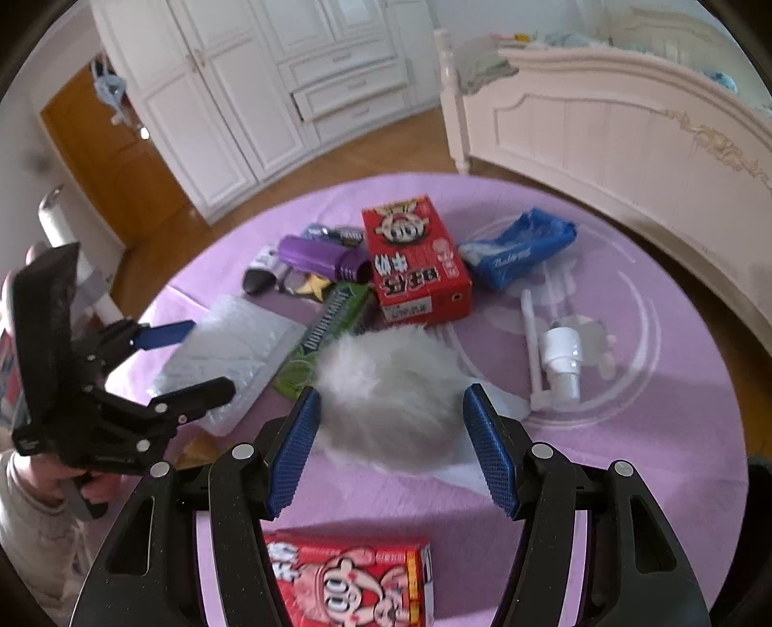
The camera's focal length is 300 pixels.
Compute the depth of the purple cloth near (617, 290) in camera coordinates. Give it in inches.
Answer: About 6.0 in
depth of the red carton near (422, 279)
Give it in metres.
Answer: About 0.163 m
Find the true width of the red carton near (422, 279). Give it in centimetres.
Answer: About 5.0 cm
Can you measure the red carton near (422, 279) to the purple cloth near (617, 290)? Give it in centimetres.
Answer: About 13.2 cm
